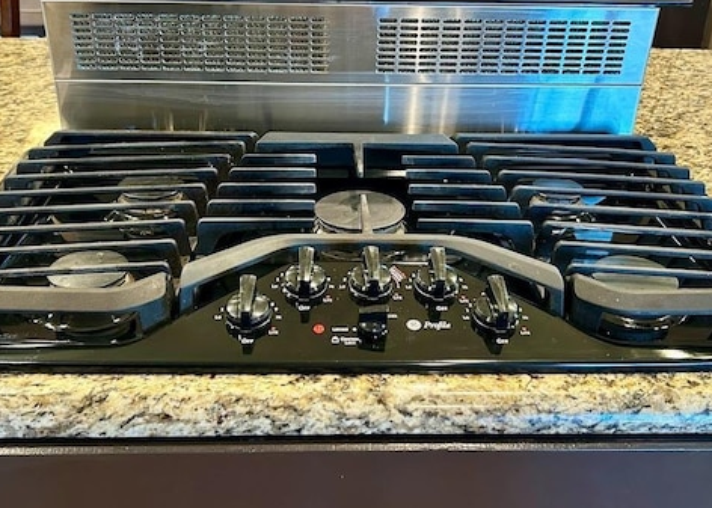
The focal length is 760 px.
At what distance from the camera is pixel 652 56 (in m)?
1.41

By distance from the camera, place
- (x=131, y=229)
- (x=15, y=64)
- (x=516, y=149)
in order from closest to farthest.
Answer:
(x=131, y=229), (x=516, y=149), (x=15, y=64)

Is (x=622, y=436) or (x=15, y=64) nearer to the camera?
(x=622, y=436)

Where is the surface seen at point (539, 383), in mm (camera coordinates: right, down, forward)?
(142, 100, 591)

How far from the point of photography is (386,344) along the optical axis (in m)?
0.61

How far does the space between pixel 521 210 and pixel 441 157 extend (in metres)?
0.14

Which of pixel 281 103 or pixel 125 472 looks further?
pixel 281 103

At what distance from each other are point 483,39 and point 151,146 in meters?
0.43

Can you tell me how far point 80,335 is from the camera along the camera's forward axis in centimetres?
61

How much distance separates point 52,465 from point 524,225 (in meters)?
0.45

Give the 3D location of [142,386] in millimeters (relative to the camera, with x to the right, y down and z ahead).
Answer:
(-162, 101, 577)

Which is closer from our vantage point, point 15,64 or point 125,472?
point 125,472

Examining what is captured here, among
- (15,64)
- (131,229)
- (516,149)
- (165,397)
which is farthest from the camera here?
(15,64)

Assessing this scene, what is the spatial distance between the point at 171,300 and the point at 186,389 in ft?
0.28

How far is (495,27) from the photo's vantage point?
3.04 ft

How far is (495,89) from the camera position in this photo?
964 mm

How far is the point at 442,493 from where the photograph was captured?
0.63 metres

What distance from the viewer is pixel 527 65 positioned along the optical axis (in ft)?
3.13

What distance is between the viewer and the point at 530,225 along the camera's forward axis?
2.32 ft

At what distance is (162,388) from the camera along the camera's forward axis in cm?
58

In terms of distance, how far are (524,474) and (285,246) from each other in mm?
275

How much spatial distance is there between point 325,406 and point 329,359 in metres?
0.04

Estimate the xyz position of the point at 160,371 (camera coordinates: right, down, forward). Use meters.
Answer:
(-0.15, 0.09, 0.59)
